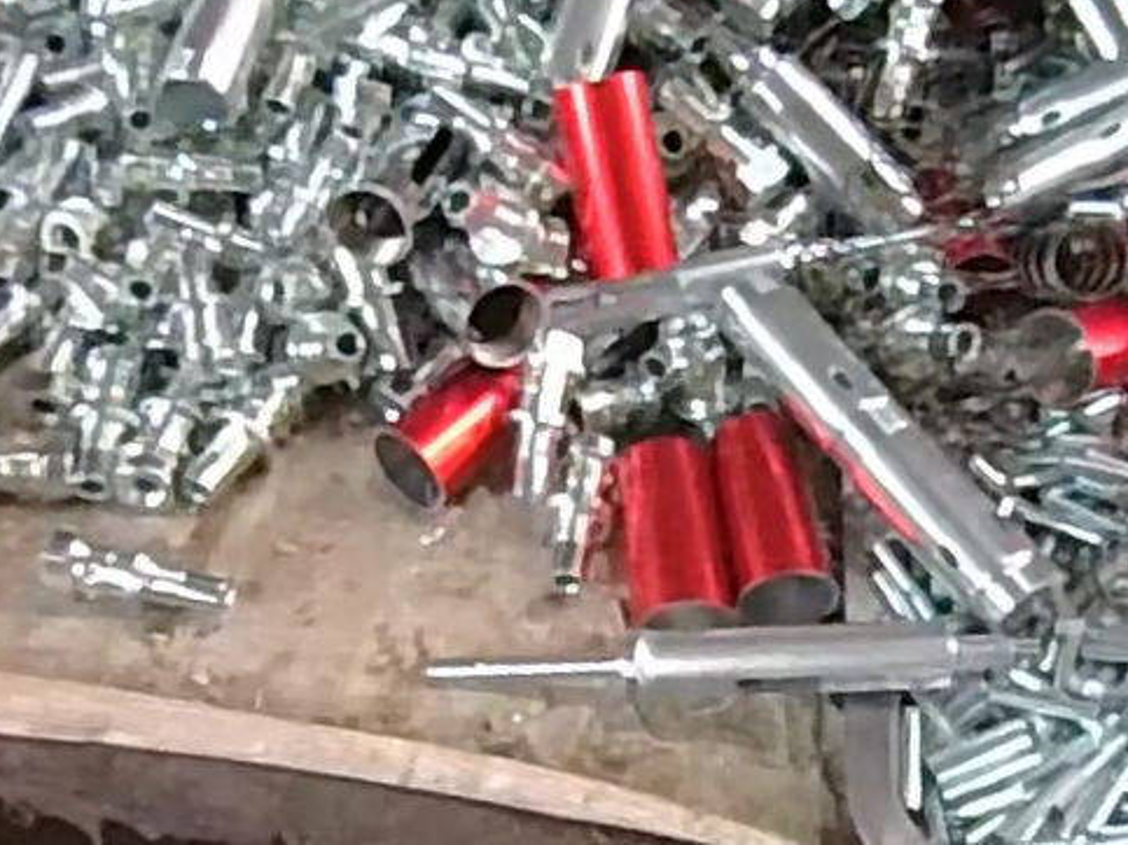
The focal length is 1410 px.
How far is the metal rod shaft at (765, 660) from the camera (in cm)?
38.5
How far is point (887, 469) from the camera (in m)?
0.398
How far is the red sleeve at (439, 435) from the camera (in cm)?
44.3
